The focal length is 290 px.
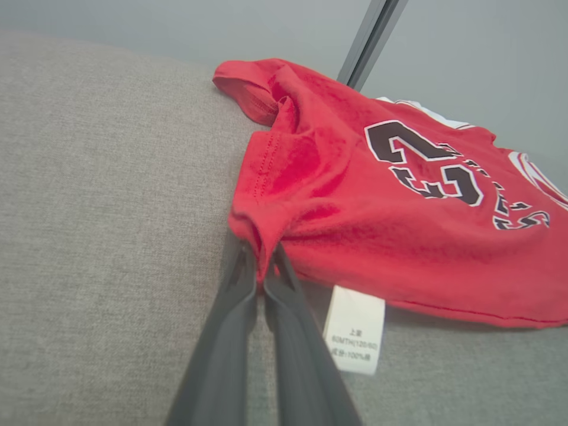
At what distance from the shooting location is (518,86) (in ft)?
2.438

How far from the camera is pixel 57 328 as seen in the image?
108 mm

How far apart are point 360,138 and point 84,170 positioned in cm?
21.1

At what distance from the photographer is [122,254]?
135 mm

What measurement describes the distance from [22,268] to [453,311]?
213 mm

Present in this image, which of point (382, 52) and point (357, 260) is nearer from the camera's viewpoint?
point (357, 260)

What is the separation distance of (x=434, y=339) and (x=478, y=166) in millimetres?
215

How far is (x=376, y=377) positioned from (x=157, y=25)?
0.638m

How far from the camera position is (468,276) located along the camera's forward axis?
0.565 ft

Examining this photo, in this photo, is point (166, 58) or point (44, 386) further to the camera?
point (166, 58)

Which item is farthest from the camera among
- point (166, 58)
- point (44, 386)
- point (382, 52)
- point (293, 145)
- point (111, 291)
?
point (382, 52)

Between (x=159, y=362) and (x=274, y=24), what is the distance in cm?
61.6

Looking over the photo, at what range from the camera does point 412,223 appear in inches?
6.04

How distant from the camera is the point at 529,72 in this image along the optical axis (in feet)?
2.356

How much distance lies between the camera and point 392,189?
214mm

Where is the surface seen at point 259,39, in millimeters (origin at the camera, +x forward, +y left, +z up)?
(578, 48, 338)

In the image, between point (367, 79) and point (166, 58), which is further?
point (367, 79)

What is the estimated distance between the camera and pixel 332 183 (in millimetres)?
191

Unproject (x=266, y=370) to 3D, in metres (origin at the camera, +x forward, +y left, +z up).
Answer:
(0.124, 0.008, -0.069)

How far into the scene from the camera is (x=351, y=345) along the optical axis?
0.379ft

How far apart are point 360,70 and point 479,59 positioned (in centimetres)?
27.2

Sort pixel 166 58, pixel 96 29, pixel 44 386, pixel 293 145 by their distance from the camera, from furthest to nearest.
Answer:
pixel 96 29
pixel 166 58
pixel 293 145
pixel 44 386

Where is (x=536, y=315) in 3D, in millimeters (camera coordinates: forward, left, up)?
(185, -159, -65)
